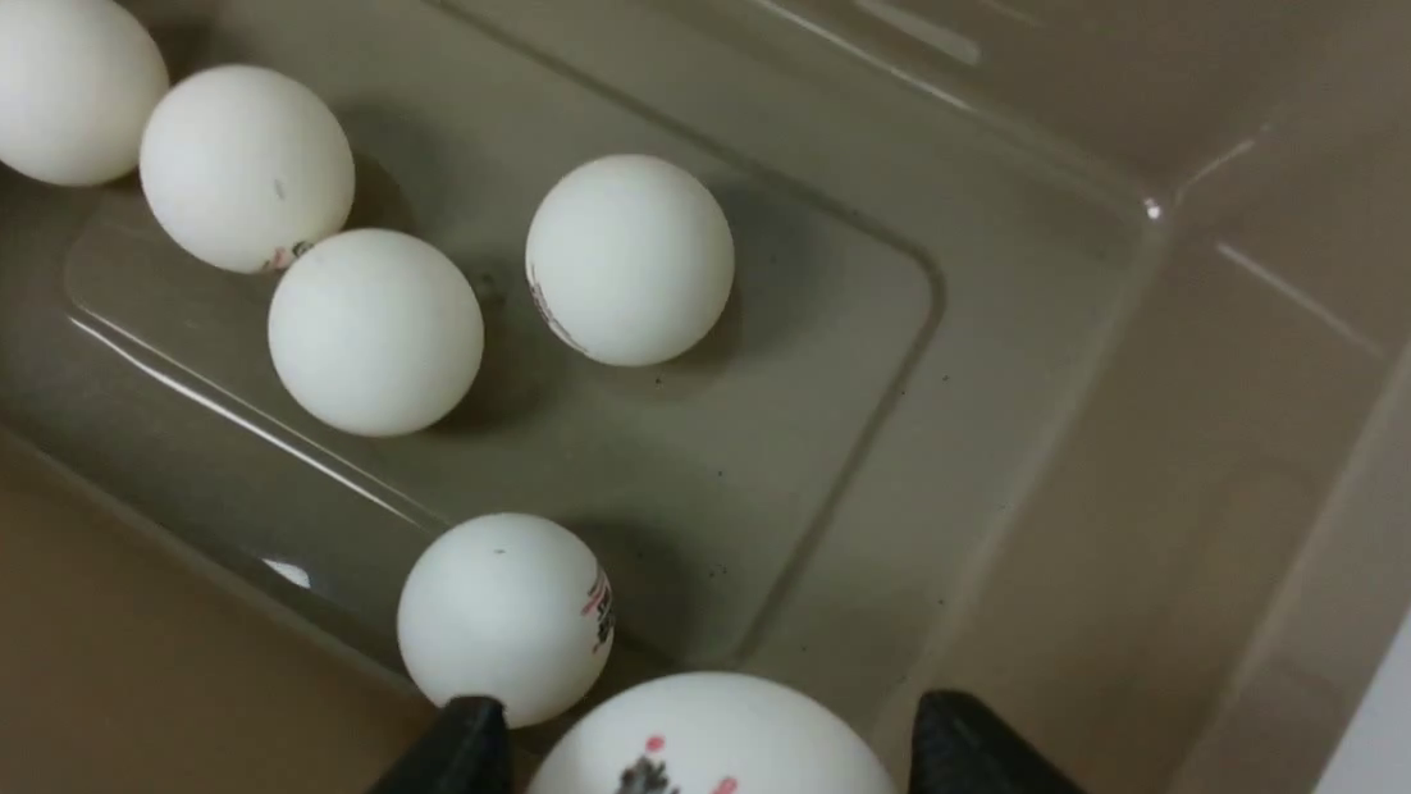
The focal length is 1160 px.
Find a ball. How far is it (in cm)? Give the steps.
Pixel: (506, 597)
Opposite edges: (405, 586), (610, 647)
Span in pixels = √((610 − 405)² + (647 − 586)²) = 214 px
Real span ≈ 3.7 cm
Depth = focal length × real span / span in pixels = 1160 × 3.7 / 214 = 20.1 cm
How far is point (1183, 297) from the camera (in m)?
0.213
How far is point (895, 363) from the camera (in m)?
0.232
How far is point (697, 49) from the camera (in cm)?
24.6
